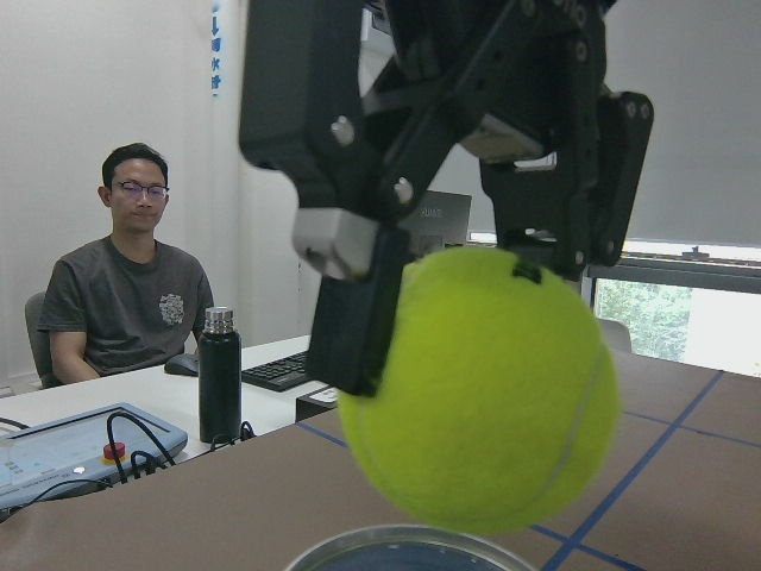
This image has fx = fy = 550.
1. If someone named the wrong side of the tennis ball located at (482,433) for the black bottle located at (220,339) from the camera's view, which side would the error say: right or left?
Right
2. Pulled directly away from the camera, would the tennis ball located at (482,433) lead the way ahead of the black bottle located at (220,339)?
No
